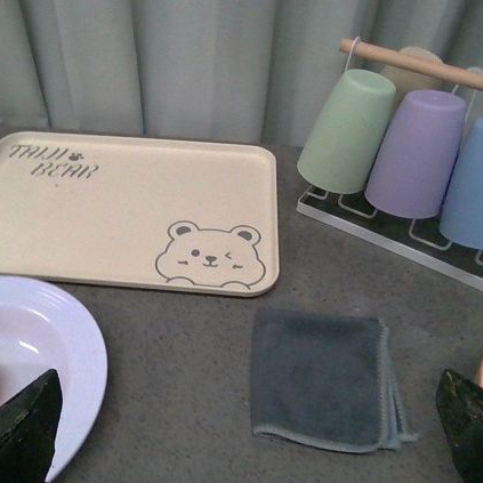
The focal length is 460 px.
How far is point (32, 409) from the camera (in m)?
0.086
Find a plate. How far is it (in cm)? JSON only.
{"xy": [103, 210], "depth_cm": 54.6}
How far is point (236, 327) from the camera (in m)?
0.430
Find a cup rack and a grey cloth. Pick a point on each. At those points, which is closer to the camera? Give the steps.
Cup rack: pixel (412, 239), depth ~ 50.8 cm
Grey cloth: pixel (323, 379), depth ~ 38.2 cm
Depths: 38.2 < 50.8
Closer: grey cloth
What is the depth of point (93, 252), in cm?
49.4
